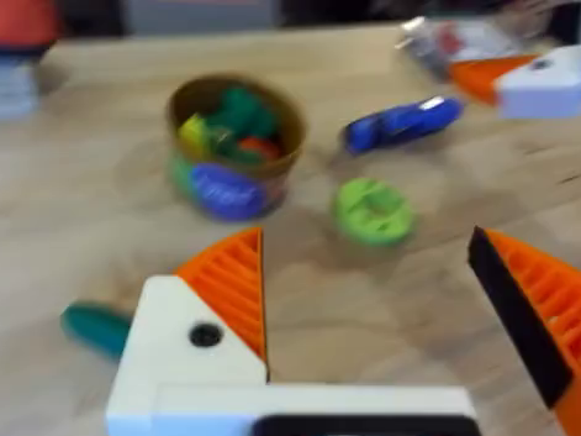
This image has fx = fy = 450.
Operator: Is the green disc at pixel [371, 210]'s width under 150 millimeters? True or false?
Robot: true
Operator: Measure the width of the bucket from the image. Report lengths in mm. Roughly is fine. Reply in plain English.
Robot: Something like 118 millimeters.
Operator: What's the z-distance of the green disc at pixel [371, 210] from the camera? Report lengths in mm. Roughly is fine. Reply in plain English.
Robot: Around 528 millimeters.
Operator: What's the distance to the bucket from the camera position? Report lengths in mm. Roughly is fine. Reply in plain English.
Robot: About 423 millimeters.
